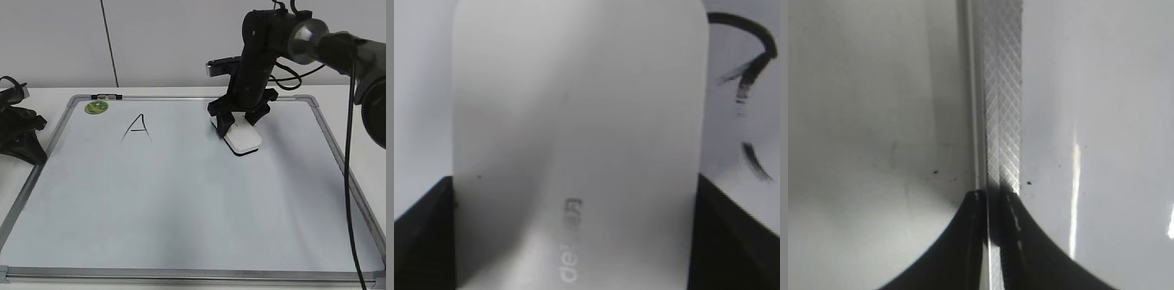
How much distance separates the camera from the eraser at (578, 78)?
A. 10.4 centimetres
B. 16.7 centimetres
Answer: A
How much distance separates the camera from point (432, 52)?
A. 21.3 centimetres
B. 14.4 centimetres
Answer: B
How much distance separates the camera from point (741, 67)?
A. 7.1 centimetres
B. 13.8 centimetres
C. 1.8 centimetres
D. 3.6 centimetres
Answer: B
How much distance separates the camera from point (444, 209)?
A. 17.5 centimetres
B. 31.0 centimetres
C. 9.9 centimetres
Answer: C
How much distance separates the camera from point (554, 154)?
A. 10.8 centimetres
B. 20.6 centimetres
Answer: A
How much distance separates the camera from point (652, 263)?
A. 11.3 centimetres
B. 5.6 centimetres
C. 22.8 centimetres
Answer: A
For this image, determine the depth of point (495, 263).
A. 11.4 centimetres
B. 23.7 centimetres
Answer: A
